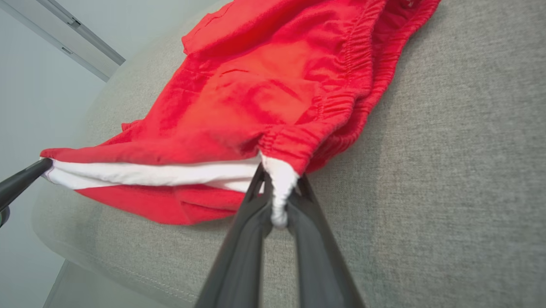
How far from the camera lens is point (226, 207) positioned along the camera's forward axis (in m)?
0.15

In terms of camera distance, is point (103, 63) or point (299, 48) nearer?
point (299, 48)

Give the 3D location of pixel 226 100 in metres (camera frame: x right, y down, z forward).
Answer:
(-0.036, -0.042, 0.186)

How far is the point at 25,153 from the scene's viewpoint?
63.1 cm

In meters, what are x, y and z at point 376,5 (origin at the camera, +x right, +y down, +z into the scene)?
(0.063, -0.091, 0.140)

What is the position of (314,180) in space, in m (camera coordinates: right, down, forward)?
(0.025, 0.016, 0.145)

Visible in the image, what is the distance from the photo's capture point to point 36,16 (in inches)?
26.39

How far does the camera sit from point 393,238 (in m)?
0.11

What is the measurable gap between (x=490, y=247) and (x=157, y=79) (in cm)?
40.3

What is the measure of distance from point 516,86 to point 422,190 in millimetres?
66

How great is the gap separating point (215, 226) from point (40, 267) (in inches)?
31.44

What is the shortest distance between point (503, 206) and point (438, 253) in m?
0.03

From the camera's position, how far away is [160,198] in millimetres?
182

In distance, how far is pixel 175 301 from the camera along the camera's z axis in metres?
0.18

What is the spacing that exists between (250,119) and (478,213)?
13.3 centimetres

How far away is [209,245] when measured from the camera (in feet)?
0.55

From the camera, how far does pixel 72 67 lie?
0.74 metres

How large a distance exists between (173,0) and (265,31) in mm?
652

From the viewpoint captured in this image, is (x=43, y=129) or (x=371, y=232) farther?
(x=43, y=129)

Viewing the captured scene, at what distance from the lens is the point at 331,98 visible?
135 millimetres

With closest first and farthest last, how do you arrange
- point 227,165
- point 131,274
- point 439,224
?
point 439,224 → point 227,165 → point 131,274

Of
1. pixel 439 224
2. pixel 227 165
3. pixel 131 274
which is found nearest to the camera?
pixel 439 224

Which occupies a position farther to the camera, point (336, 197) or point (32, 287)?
point (32, 287)
